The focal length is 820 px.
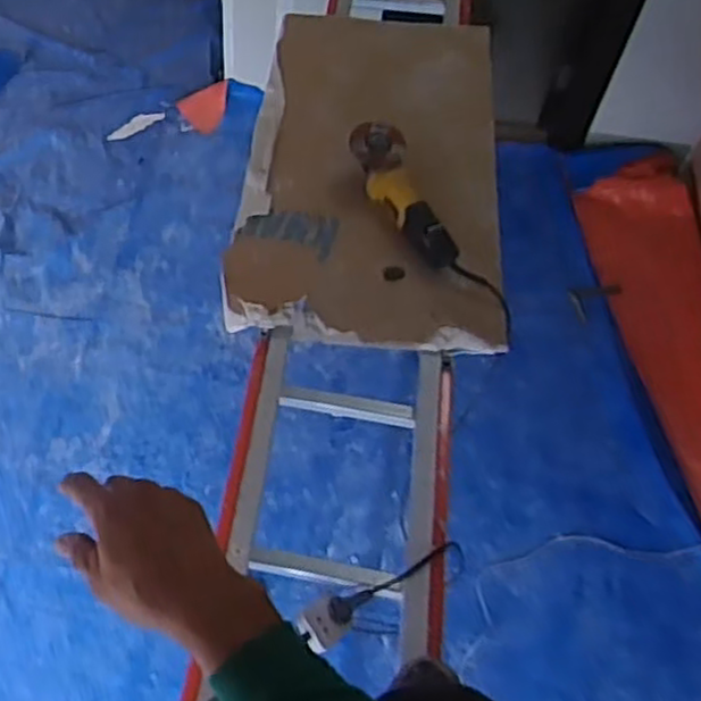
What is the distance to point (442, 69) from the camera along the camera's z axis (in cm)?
163.9

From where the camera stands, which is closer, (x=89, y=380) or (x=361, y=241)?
(x=361, y=241)

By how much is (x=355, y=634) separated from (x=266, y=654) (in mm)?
723

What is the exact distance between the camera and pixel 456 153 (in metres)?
1.641

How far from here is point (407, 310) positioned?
1458 mm

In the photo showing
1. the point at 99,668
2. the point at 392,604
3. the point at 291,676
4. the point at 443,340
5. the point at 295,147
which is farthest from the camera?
the point at 99,668

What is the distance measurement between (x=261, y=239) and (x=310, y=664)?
3.241 ft

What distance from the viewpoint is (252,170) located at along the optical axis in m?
1.577

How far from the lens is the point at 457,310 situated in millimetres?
1461

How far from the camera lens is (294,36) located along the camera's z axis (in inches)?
68.99

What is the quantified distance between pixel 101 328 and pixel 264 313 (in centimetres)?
147.3

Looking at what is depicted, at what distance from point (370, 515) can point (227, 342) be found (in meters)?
0.757

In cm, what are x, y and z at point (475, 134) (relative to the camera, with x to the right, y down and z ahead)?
(24.0, -42.6, 163.3)

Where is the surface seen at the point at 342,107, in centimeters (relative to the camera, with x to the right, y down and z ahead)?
(-1.6, -51.2, 170.0)

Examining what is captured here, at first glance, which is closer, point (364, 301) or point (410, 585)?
point (410, 585)

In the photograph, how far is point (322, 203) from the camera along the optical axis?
1.537 meters

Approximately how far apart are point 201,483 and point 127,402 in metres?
0.351

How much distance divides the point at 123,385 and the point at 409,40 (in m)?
1.514

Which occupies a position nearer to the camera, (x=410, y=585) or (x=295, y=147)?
(x=410, y=585)

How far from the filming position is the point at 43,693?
2194 millimetres

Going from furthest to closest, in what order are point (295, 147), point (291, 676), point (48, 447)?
point (48, 447), point (295, 147), point (291, 676)

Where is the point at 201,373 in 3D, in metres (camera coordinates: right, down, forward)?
(-0.524, 0.075, 2.882)

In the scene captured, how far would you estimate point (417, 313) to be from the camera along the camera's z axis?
1458mm
